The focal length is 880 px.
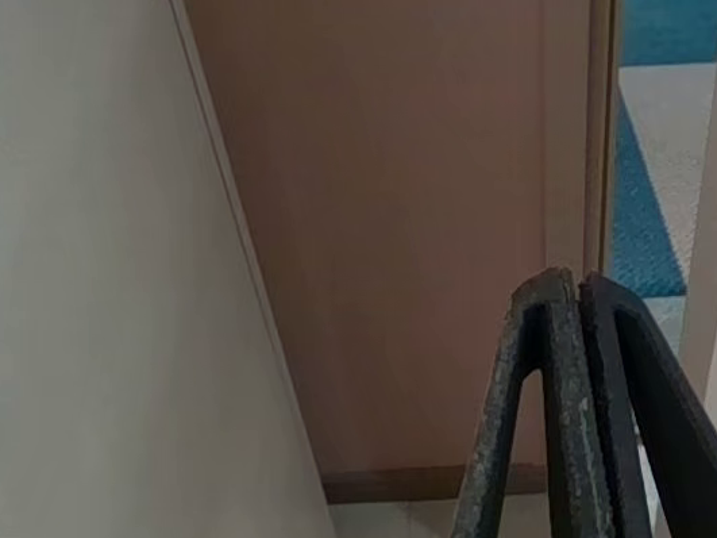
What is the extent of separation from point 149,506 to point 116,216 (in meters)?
0.151

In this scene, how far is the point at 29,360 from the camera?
0.373 meters

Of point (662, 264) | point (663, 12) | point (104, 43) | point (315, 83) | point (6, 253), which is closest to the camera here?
point (6, 253)

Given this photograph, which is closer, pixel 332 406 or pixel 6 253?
pixel 6 253

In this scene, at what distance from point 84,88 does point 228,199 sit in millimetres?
240

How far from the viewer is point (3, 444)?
35.0 centimetres

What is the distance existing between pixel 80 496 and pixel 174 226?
0.204 m

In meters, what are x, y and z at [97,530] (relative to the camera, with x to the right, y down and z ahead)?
(-0.117, 0.120, 0.414)

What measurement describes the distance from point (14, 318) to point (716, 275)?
0.387m

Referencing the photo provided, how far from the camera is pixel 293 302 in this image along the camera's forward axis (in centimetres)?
87.6

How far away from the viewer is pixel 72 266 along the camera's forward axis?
0.422m

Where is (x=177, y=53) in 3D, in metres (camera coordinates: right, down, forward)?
(-0.116, -0.141, 0.615)

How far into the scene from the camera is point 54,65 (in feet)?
1.405

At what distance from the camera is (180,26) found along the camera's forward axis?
631mm

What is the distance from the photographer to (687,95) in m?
1.531

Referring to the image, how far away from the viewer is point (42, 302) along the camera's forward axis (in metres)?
0.391

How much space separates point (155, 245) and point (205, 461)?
141 mm

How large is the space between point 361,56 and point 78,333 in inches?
15.77

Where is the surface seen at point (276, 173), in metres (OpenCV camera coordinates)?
(-0.068, -0.082, 0.792)

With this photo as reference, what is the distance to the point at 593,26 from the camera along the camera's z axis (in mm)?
658

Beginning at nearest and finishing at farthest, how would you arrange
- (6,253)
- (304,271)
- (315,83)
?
(6,253), (315,83), (304,271)

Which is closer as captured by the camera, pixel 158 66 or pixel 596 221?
pixel 158 66

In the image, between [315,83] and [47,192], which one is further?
[315,83]
